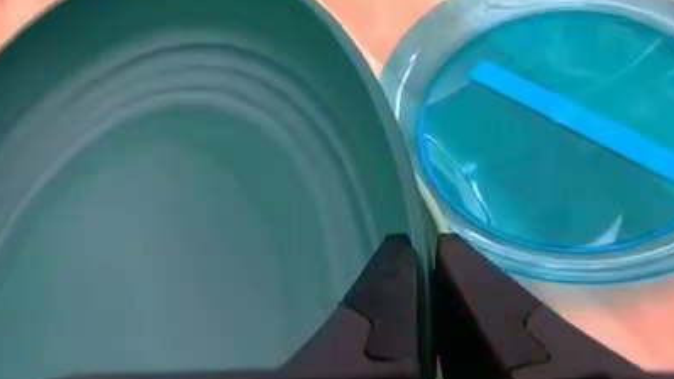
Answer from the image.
what depth is pixel x=358, y=224 at
Answer in m. Answer in a sentence.
=> Seen from the camera, pixel x=358, y=224 lies at a depth of 0.131m.
From the camera, how far is pixel x=234, y=78 in m? Answer in a sentence.
=> The distance between the camera and pixel x=234, y=78 comes out to 0.161m.
From where this photo was taken, how far away is pixel x=468, y=141 in m? Tell me briefly.
=> The z-distance from the camera to pixel x=468, y=141 is 0.224m.
Ranking pixel x=176, y=34 and pixel x=573, y=181 by distance from the camera, which comes out farther? Answer in a sentence.
=> When pixel x=176, y=34 and pixel x=573, y=181 are compared by camera distance, the farther is pixel x=573, y=181.
Would pixel x=398, y=105 be farther from the viewpoint than pixel x=66, y=315? (yes/no)
=> Yes
What's the length of the vector from pixel x=358, y=224 to pixel x=176, y=34 in m? Tell me briefly.
=> As the crow flies, pixel x=358, y=224 to pixel x=176, y=34 is 0.088m.
Report the point-to-point distance between pixel x=234, y=78 and pixel x=573, y=181. Answer in m. Answer in a sentence.
=> In the real scene, pixel x=234, y=78 and pixel x=573, y=181 are separated by 0.129m, point to point.
